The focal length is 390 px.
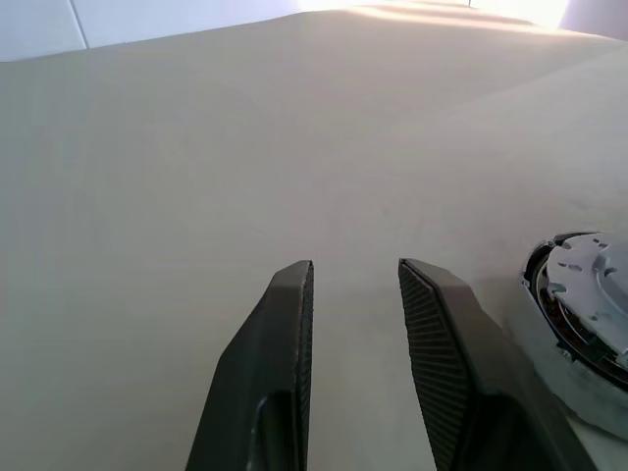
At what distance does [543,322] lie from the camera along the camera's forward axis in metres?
0.15

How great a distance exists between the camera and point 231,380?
0.06 metres

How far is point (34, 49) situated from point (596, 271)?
579 mm

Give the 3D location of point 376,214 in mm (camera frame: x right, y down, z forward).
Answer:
(36, -13, 229)

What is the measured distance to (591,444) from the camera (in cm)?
14.2

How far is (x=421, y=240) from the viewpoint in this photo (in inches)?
8.31

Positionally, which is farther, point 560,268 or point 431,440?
point 560,268

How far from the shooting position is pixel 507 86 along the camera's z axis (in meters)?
0.40

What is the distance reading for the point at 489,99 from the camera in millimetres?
371

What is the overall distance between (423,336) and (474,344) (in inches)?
0.67

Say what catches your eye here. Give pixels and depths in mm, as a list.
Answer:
- shallow round motor housing [559,330]: 147 mm

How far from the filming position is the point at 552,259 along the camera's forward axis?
6.71 inches

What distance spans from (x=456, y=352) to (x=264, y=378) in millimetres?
31

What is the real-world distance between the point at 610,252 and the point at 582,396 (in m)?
0.06

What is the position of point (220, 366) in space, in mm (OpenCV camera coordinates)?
(-16, 21, 63)

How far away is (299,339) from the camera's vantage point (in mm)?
65

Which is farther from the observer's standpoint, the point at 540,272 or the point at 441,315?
the point at 540,272

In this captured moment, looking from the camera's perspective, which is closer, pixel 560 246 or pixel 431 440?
pixel 431 440
